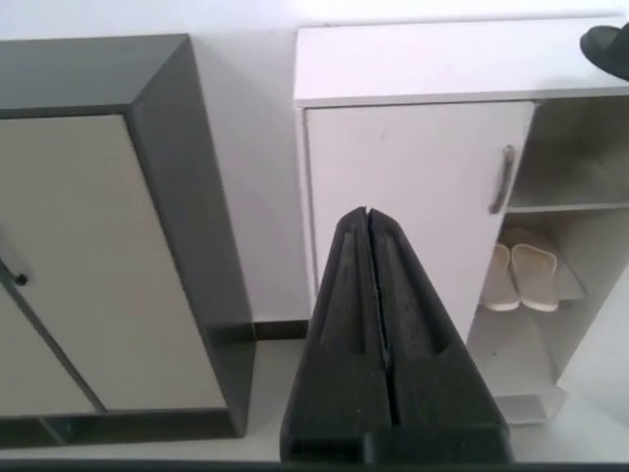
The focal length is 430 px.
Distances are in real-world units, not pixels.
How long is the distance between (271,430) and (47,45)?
0.802m

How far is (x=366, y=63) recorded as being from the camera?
507mm

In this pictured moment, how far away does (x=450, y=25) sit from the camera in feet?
2.024

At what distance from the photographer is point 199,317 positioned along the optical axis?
2.165ft

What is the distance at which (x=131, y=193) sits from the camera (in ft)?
1.679

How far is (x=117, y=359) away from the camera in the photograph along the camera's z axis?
716 millimetres

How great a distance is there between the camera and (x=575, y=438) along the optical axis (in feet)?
2.813

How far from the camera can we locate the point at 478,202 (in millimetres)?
507

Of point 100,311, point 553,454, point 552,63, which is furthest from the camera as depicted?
point 553,454

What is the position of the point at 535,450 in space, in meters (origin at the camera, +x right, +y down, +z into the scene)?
(0.459, 0.445, 0.847)

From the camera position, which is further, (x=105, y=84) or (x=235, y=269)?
(x=235, y=269)

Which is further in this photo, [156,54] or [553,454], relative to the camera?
[553,454]

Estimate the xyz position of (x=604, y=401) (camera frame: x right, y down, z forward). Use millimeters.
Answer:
(528, 301, 736)

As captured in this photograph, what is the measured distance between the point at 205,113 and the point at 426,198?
1.344ft

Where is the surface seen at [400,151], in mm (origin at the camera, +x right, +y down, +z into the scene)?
(96, -93, 467)

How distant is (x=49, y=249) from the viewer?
1.854ft

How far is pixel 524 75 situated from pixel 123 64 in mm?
479

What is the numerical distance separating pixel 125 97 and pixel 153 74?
7.0 centimetres

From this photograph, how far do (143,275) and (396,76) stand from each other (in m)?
0.420

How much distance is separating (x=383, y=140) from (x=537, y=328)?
0.665m

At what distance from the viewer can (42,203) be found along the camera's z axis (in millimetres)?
519

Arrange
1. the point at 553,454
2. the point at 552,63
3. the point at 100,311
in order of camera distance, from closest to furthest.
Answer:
the point at 552,63 < the point at 100,311 < the point at 553,454

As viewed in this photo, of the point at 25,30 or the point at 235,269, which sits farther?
the point at 235,269
